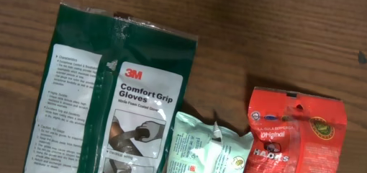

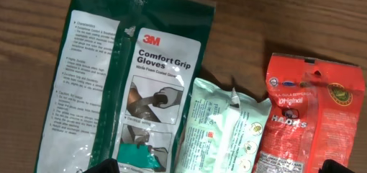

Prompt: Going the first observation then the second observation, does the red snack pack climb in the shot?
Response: Yes

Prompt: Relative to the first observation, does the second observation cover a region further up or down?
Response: Down

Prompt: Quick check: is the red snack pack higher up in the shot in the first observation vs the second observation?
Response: No

